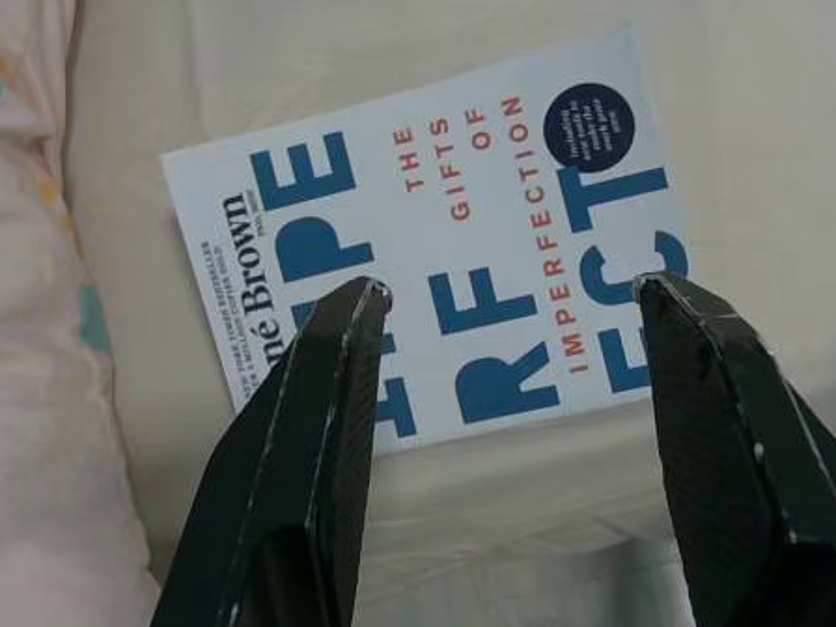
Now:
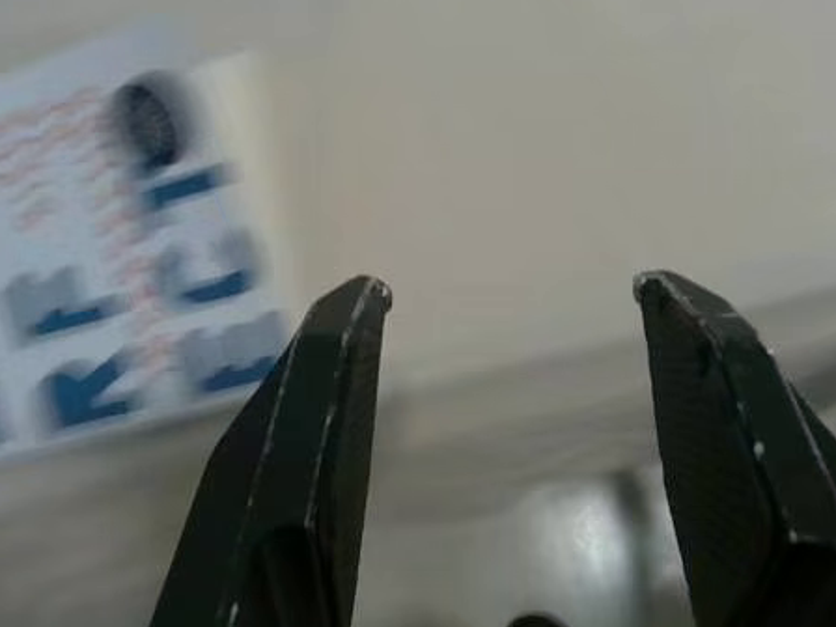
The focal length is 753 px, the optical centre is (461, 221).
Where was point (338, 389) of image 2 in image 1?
on the gripper
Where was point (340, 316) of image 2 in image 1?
on the gripper
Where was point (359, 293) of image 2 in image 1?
on the gripper
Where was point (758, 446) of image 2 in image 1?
on the gripper
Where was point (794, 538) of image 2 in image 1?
on the gripper
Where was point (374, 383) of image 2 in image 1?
on the gripper
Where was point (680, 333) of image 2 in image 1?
on the gripper
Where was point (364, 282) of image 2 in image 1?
on the gripper
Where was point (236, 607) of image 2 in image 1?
on the gripper
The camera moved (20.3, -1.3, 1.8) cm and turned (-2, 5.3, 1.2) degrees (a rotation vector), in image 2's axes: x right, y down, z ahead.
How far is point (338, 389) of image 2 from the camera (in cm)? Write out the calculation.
Match in image 1: it moves with the camera, so can't triangulate
Depth ≈ 7.8 cm
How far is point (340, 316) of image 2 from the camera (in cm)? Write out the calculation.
Match in image 1: it moves with the camera, so can't triangulate
Depth ≈ 9.0 cm
